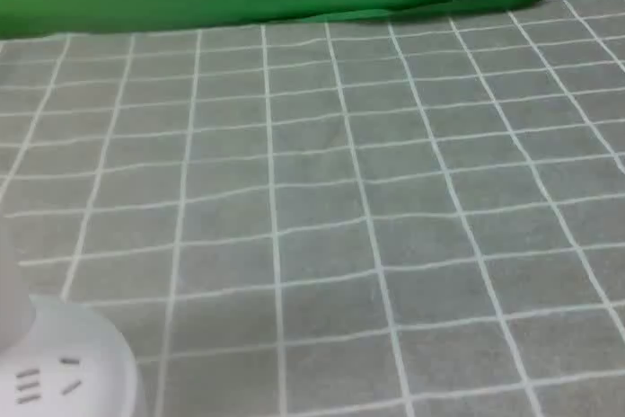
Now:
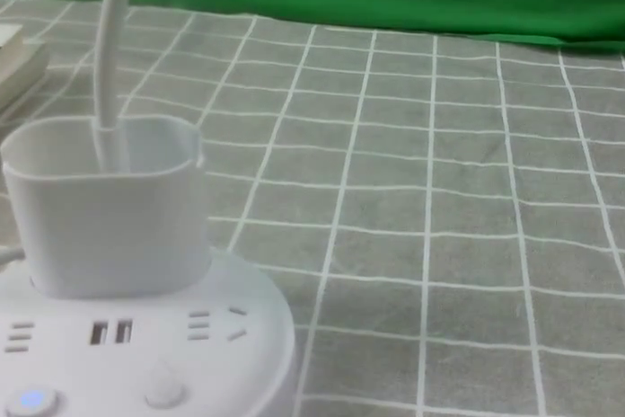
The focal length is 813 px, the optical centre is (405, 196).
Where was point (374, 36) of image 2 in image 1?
[198, 36]
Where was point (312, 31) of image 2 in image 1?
[133, 40]
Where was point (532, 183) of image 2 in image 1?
[374, 161]
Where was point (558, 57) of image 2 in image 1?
[389, 28]
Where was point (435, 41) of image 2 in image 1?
[262, 31]
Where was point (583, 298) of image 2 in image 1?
[435, 269]
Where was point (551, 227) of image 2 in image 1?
[398, 203]
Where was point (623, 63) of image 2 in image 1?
[451, 24]
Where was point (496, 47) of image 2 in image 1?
[325, 27]
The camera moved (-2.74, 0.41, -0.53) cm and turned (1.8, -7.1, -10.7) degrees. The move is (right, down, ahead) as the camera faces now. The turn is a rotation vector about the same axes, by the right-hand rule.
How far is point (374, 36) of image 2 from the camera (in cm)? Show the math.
Match in image 1: (198, 36)
Lens distortion: small
With the camera's turn undone = (198, 36) rotated by (-1.8, 7.1, 10.7) degrees = (333, 40)
Disparity in x = 333 − 374 = -41 px
Pixels from centre = 333 − 405 = -72 px
Depth = (focal length × move right − pixels from centre × move ahead) ÷ disparity = (813 × (-2.74) − (-72) × (-0.53)) ÷ (-41) = (-2227.62 − 38.16) ÷ (-41) = -2265.78 ÷ (-41) = 55.3 cm
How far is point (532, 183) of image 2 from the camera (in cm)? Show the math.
Match in image 1: (374, 161)
Lens distortion: small
With the camera's turn undone = (374, 161) rotated by (-1.8, 7.1, 10.7) degrees = (479, 191)
Disparity in x = 479 − 532 = -53 px
Pixels from centre = 479 − 405 = 74 px
Depth = (focal length × move right − pixels from centre × move ahead) ÷ disparity = (813 × (-2.74) − 74 × (-0.53)) ÷ (-53) = (-2227.62 − (-39.22)) ÷ (-53) = -2188.4 ÷ (-53) = 41.3 cm
